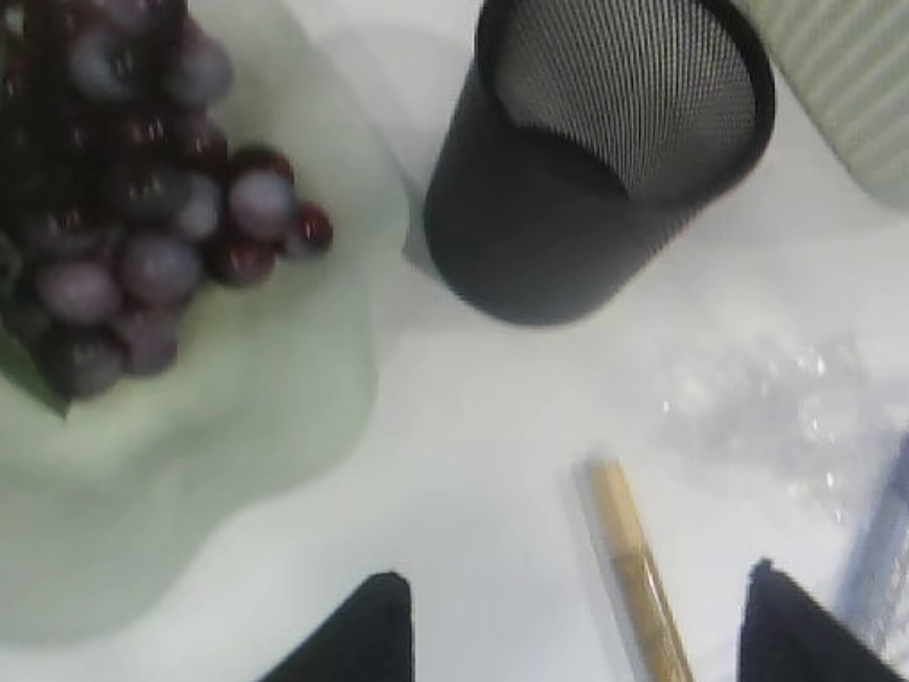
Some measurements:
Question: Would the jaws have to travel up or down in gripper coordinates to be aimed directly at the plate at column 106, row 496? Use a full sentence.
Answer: In the gripper frame, pointing straight at the plate at column 106, row 496 requires the gripper to move down.

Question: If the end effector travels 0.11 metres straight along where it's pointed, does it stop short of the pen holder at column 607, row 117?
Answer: yes

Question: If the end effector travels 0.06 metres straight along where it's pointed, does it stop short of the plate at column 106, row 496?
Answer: yes

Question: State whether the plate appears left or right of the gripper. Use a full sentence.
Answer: The plate is positioned to the gripper's left.

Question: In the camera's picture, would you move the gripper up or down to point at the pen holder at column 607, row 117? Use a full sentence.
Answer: From the wrist cam's viewpoint, getting the tool on the pen holder at column 607, row 117 means going up.

